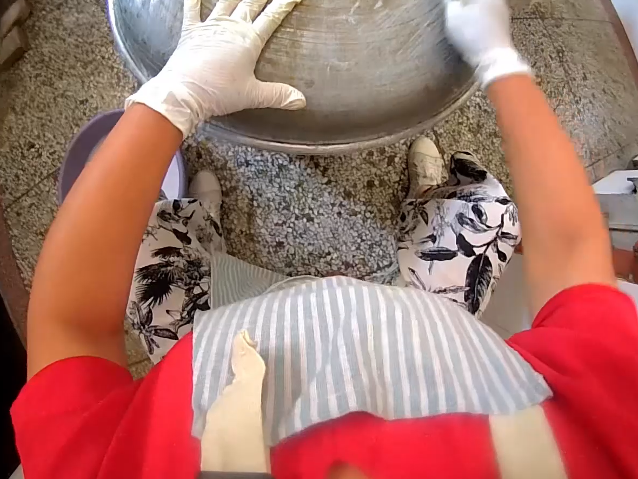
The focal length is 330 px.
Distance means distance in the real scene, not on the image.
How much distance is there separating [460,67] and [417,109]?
0.241 ft

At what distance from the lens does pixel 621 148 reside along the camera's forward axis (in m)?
1.008

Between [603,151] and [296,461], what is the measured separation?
5.034ft

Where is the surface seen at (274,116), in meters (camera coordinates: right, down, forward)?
(-0.046, -0.123, 0.316)

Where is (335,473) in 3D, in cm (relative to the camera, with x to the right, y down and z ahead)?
(0.6, 11.3, 13.2)

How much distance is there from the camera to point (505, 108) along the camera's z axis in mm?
254

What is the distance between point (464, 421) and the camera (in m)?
0.136

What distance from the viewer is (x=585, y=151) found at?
0.970m

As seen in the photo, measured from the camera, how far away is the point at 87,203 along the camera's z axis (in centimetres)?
18.3

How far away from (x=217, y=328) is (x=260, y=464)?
11.1 cm

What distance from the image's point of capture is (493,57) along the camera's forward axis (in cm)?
23.8

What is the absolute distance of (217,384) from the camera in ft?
0.574

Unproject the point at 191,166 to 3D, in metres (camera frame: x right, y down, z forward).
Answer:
(-0.326, -0.184, 0.794)

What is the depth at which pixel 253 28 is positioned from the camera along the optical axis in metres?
0.244

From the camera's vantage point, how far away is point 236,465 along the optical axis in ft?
0.410
